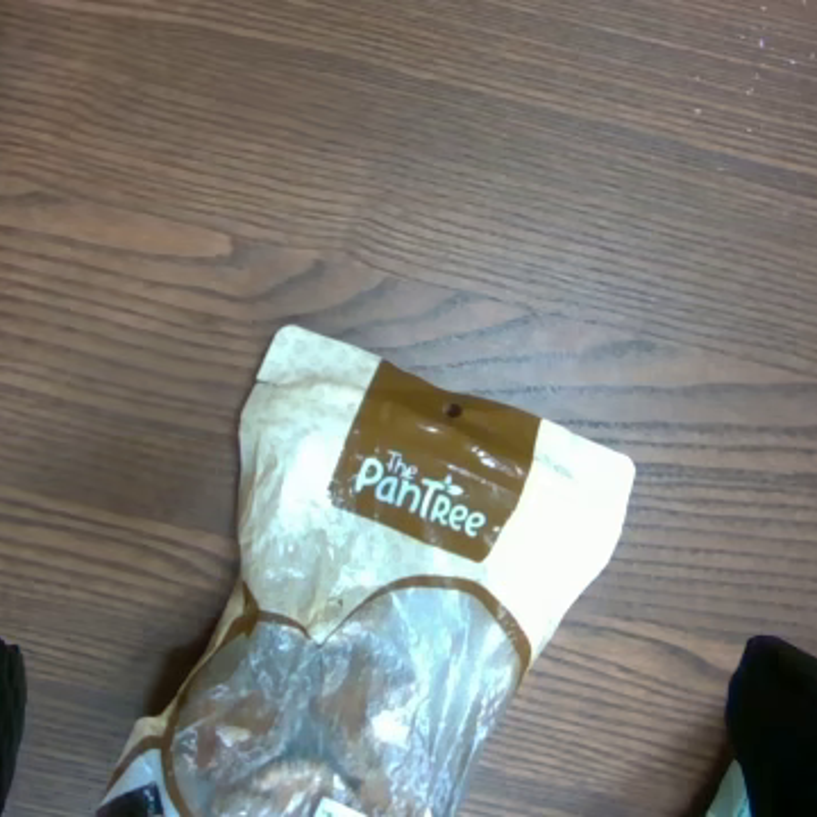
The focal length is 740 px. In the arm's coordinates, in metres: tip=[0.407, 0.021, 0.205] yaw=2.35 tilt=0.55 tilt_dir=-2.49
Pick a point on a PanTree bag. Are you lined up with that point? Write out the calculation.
PanTree bag: at (434, 507)
Where the gripper would land: (321, 545)
Error right in the picture ≈ 0.042 m
Error up in the picture ≈ 0.014 m
Picture right, in the arm's axes = (cos(yaw), sin(yaw)) = (cos(2.35), sin(2.35)) = (-0.703, 0.711)
Picture up, in the arm's axes = (-sin(yaw), cos(yaw)) = (-0.711, -0.703)
Move = error right * picture right + error up * picture up = 0.042 * (-0.703, 0.711) + 0.014 * (-0.711, -0.703) = (-0.039, 0.020) m
New position = tip + move = (0.407, 0.021) + (-0.039, 0.020) = (0.368, 0.041) m
Distance to move = sqrt((-0.039)^2 + 0.020^2) = 0.044 m
Lined up (within 0.02 m)? 0.044 >= 0.02, so no
